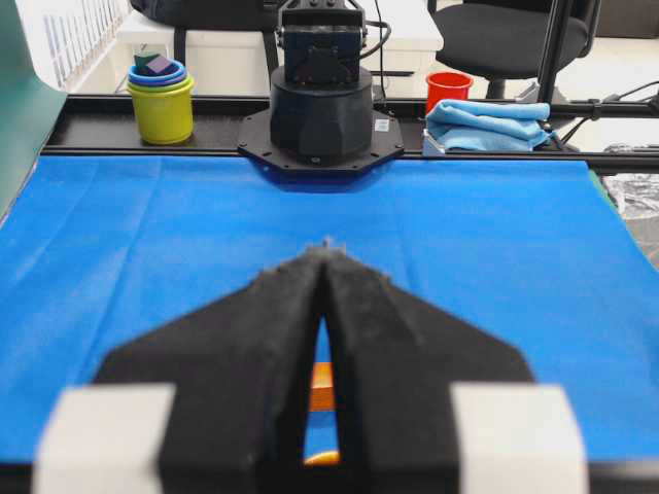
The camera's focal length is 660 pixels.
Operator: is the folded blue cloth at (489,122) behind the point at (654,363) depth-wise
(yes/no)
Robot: Yes
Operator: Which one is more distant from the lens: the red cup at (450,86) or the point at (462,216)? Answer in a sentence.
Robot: Looking at the red cup at (450,86) and the point at (462,216), the one further back is the red cup at (450,86).
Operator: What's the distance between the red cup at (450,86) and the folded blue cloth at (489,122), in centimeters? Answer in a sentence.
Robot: In the real scene, the red cup at (450,86) and the folded blue cloth at (489,122) are separated by 8.8 centimeters, point to point.
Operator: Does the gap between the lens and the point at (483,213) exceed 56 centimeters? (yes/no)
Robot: Yes
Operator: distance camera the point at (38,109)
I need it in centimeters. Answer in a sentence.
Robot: The point at (38,109) is at a depth of 91.7 centimeters.
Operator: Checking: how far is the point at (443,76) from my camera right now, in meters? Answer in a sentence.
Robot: The point at (443,76) sits 1.002 meters from the camera.
